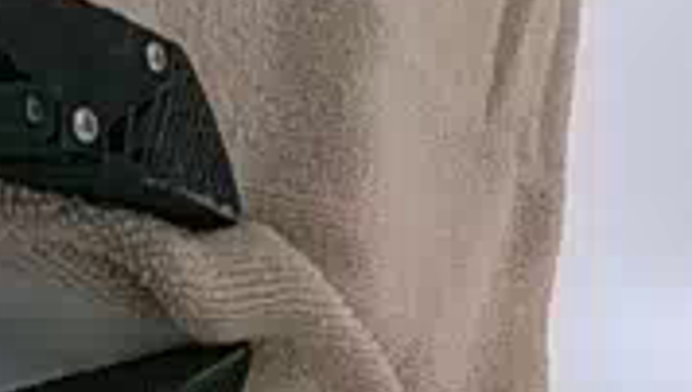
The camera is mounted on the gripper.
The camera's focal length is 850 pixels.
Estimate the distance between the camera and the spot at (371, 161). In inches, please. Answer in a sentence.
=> The estimated depth of the spot at (371, 161) from the camera is 10 in.
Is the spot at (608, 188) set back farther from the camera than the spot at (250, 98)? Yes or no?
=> Yes.
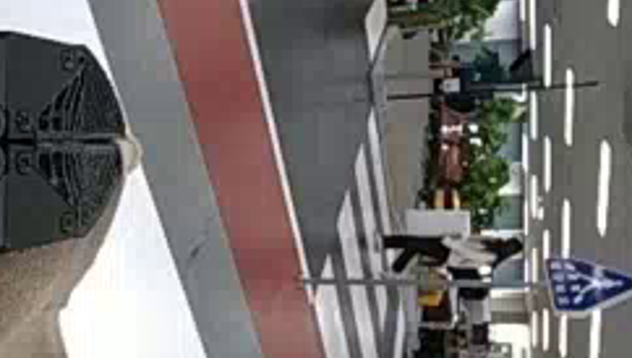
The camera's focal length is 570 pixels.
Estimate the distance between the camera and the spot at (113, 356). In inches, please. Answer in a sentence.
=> The estimated depth of the spot at (113, 356) from the camera is 23 in.
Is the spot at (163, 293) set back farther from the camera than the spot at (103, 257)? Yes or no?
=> Yes.
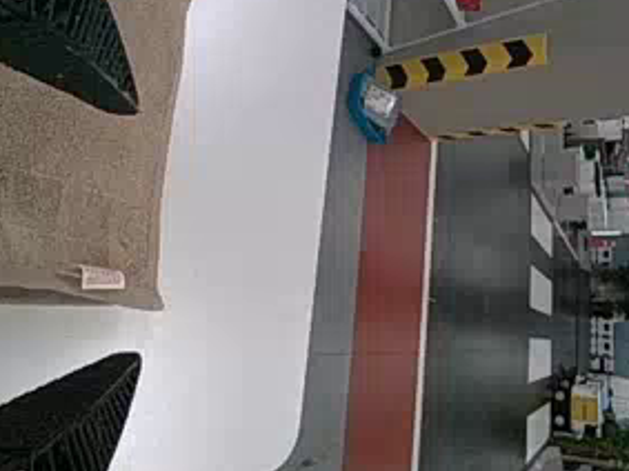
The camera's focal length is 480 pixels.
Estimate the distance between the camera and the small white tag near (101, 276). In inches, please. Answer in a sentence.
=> The estimated depth of the small white tag near (101, 276) from the camera is 11 in.
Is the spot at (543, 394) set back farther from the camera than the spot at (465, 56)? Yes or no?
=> Yes.
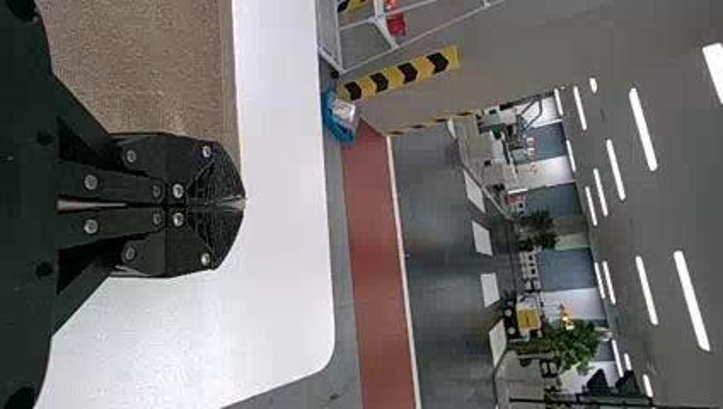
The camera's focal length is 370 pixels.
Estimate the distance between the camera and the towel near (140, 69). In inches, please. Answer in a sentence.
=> The estimated depth of the towel near (140, 69) from the camera is 11 in.
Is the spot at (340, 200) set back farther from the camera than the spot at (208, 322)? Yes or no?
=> Yes.
